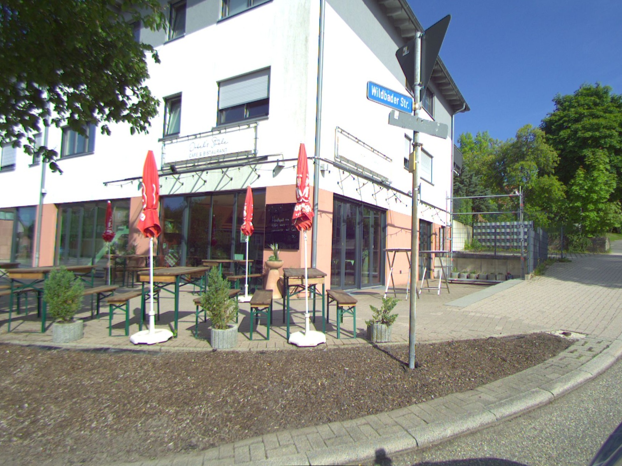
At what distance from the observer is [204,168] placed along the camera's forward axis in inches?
418

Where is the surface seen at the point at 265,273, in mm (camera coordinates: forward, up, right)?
(8781, -889, -1019)

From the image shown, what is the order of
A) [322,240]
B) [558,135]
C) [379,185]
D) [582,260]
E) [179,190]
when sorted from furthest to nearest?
[558,135]
[582,260]
[379,185]
[179,190]
[322,240]

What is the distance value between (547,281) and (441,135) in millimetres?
7720

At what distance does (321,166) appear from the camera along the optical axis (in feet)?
29.9

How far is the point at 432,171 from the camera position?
17.0 m

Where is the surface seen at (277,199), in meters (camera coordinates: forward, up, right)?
(8.93, 0.74, -0.77)

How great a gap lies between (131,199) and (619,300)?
12754 mm

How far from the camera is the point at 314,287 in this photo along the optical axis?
342 inches

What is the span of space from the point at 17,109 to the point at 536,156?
2725 cm

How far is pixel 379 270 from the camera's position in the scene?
41.7 ft

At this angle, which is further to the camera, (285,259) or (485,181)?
(485,181)

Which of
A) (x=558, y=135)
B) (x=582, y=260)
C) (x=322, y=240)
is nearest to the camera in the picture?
(x=322, y=240)

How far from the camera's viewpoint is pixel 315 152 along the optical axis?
352 inches

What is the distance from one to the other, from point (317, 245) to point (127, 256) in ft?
16.9

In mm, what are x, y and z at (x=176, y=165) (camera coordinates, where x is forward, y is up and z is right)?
(11118, 1846, -3826)

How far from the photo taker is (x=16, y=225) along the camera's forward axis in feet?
56.1

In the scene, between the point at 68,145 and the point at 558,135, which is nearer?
the point at 68,145

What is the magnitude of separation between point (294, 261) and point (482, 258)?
10.5 meters

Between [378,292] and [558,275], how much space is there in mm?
5493

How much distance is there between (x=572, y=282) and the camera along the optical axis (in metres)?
9.56

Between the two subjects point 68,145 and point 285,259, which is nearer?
point 285,259

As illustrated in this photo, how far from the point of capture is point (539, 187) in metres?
23.9
